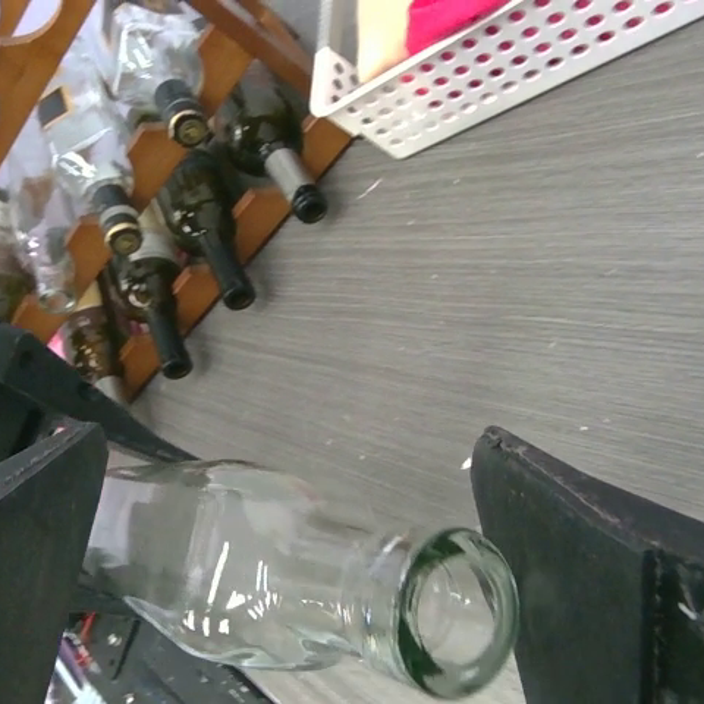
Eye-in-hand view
**The wine rack at (8, 65), relative to the gripper: left side or right side?**
left

**How much further along its pointing direction must the tool tip go to reach the level of the wine rack at (8, 65) (centimeters)?**
approximately 33 centimetres

